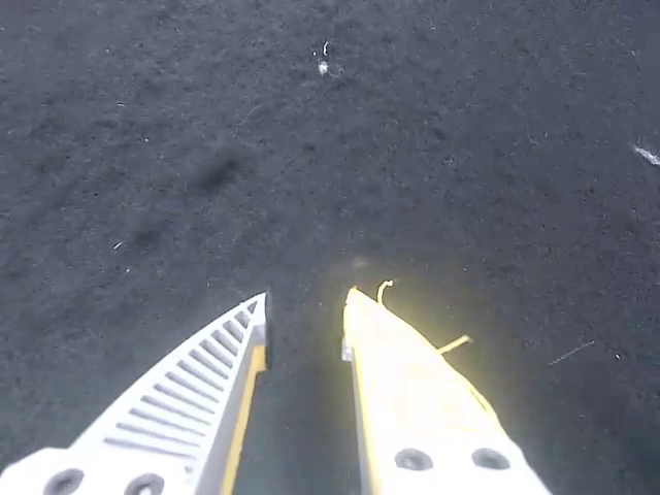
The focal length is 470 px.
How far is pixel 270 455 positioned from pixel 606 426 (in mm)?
130

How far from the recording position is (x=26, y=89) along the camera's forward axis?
0.184m

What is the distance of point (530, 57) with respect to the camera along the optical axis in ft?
0.822

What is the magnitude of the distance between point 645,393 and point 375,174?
0.141 meters

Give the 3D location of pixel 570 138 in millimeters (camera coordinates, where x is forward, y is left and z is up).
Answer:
(234, -125, 50)

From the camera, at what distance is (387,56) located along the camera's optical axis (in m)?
0.228

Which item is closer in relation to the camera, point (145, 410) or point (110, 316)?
point (145, 410)

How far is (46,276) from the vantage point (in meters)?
0.161

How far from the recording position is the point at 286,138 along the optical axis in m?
0.198

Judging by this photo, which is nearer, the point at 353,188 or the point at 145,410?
the point at 145,410

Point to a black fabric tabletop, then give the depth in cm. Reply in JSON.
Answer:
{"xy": [206, 155], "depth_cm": 18.7}

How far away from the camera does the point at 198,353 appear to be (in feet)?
0.338

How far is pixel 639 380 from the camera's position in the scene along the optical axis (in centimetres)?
19.1

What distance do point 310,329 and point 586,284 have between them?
123 millimetres

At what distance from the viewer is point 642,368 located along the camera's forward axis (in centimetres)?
19.3

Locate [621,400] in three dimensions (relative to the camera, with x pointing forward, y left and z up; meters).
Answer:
(0.186, -0.120, -0.064)

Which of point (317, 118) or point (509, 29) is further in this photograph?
point (509, 29)

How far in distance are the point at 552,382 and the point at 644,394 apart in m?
0.042
